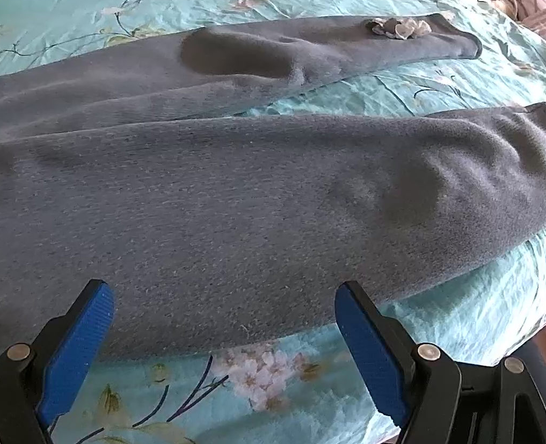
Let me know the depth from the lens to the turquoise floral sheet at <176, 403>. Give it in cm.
13.3 cm
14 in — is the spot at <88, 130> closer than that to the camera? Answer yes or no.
yes
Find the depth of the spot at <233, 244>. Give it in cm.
17.0 cm
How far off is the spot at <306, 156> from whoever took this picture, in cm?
20.4 cm
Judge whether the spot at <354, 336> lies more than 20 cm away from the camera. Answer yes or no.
no
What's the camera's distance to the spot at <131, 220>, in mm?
167 mm
